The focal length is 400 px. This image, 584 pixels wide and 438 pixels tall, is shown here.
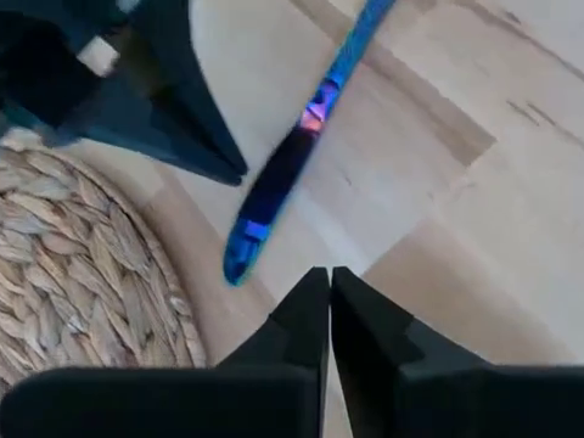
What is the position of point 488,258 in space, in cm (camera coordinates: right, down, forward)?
(8.2, 1.6, 16.4)

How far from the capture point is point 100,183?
0.221 m

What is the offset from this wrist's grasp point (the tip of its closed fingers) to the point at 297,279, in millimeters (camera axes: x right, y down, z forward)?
(-8, 10, 76)

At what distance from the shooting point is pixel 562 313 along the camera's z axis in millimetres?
152

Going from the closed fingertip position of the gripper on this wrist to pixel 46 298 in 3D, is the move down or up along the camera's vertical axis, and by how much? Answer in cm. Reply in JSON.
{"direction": "down", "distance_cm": 2.5}

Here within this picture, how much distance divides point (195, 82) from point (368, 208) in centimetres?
9.2

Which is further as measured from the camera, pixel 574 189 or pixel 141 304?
pixel 141 304

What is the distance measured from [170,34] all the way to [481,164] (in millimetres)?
136

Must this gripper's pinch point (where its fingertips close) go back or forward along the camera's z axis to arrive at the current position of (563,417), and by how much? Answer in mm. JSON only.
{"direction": "back", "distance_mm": 74}

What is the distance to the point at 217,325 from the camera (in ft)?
0.634

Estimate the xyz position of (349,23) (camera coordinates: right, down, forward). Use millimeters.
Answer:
(30, -100, 201)

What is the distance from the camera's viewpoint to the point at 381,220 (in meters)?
0.180

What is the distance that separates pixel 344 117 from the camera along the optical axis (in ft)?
0.635

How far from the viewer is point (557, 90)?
0.549 feet

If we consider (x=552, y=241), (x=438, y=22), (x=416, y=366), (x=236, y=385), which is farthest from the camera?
(x=438, y=22)

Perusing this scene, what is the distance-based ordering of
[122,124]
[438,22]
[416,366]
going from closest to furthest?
1. [416,366]
2. [122,124]
3. [438,22]

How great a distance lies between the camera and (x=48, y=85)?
12.0 centimetres

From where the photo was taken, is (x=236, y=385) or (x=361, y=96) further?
(x=361, y=96)

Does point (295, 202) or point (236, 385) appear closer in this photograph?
point (236, 385)

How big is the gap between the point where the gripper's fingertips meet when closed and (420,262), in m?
0.076

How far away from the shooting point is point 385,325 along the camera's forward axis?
7.1cm

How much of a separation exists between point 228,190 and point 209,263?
0.126ft

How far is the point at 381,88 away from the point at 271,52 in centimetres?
6.3

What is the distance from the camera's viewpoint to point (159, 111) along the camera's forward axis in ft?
0.487

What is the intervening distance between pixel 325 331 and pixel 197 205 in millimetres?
151

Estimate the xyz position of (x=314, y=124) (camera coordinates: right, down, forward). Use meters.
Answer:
(0.011, -0.047, 0.196)

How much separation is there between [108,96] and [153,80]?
22 millimetres
